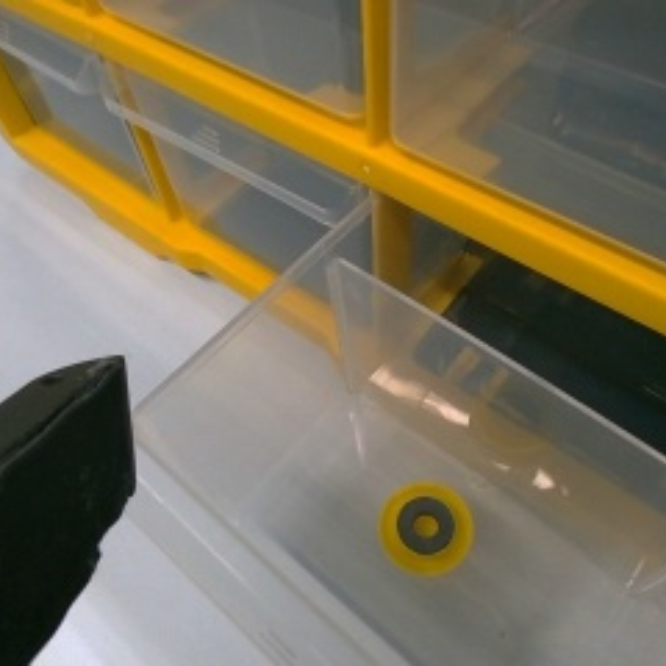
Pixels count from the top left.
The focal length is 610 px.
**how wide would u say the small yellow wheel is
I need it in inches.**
1.1

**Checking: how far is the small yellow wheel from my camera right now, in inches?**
7.5

